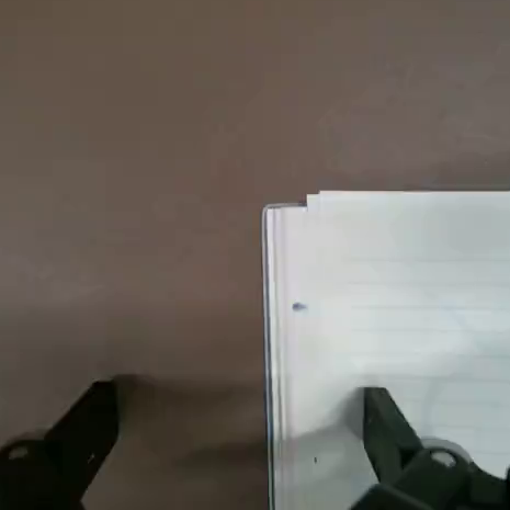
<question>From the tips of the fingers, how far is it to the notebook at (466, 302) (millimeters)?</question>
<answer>84</answer>
